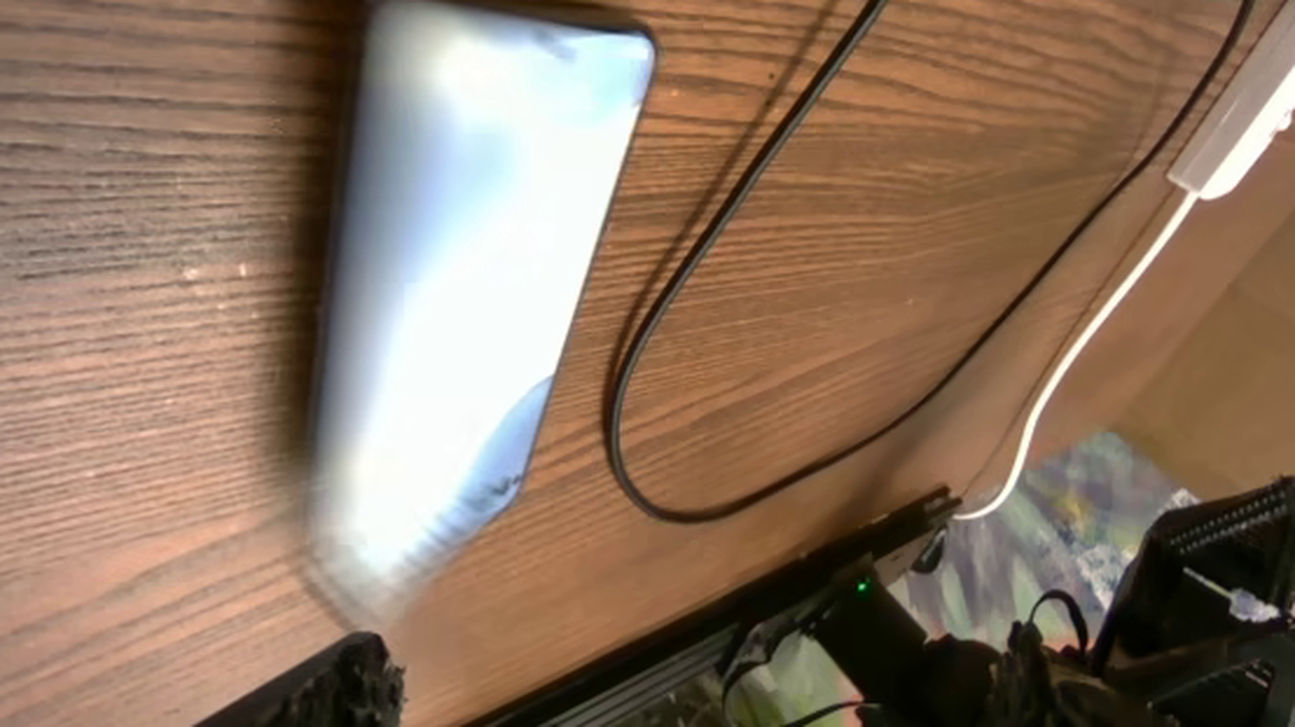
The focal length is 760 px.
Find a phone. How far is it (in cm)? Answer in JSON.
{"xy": [499, 92], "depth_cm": 15.7}
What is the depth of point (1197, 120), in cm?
43.4
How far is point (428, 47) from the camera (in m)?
0.146
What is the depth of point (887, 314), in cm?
36.2
